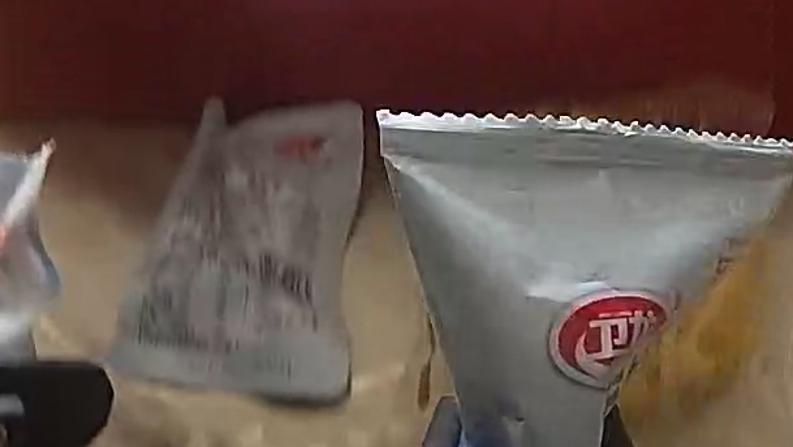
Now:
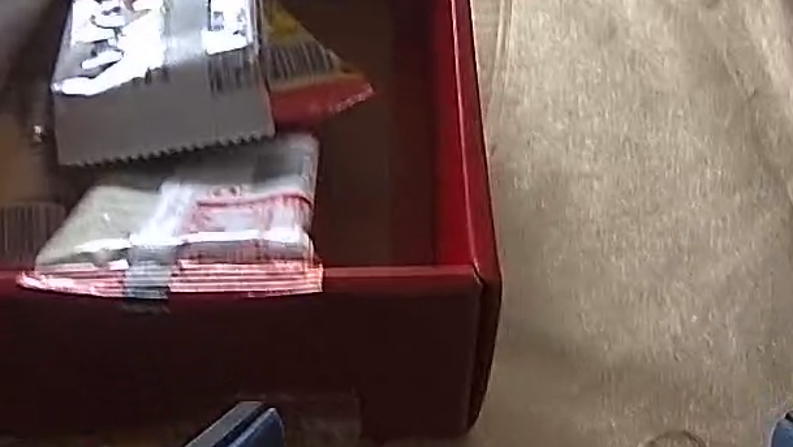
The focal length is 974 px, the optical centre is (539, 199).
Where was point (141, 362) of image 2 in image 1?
[608, 43]
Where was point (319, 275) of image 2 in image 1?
out of view
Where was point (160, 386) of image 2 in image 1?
[613, 71]
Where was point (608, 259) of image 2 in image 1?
out of view
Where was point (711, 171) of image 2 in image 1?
out of view
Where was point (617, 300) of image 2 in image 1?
out of view
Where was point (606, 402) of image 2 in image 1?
out of view
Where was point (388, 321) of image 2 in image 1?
out of view
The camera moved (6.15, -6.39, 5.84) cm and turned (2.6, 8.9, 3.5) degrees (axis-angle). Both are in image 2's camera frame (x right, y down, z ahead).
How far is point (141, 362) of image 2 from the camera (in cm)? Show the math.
Match in image 1: (608, 43)
Lens distortion: too large to triangulate
Depth: about 19.3 cm
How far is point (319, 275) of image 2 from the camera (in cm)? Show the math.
Match in image 1: out of view, so can't triangulate
Depth: about 18.2 cm
